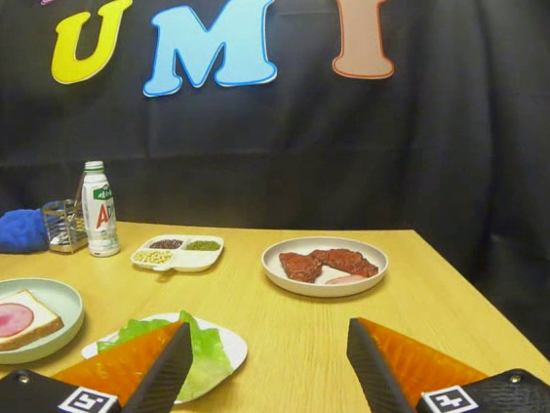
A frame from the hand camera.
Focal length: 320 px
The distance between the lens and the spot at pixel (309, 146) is 26 inches.
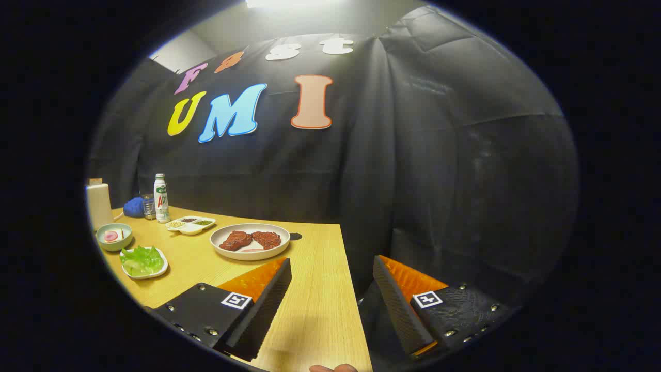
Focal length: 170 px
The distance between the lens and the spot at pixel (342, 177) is 28 inches.
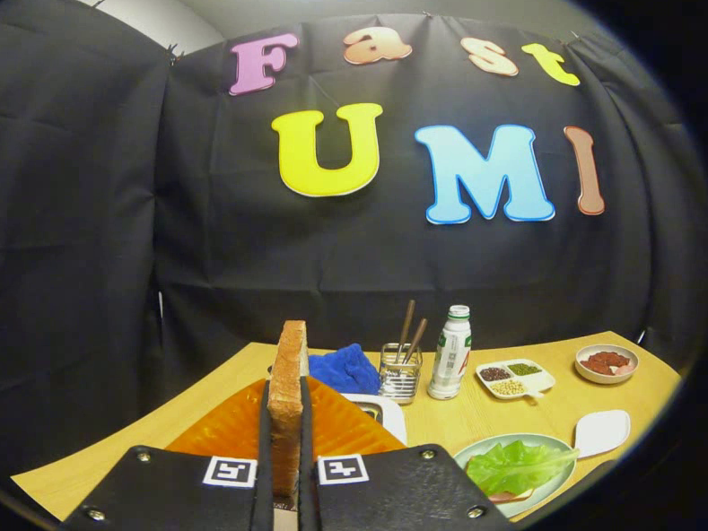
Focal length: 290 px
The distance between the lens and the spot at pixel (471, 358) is 27 inches.
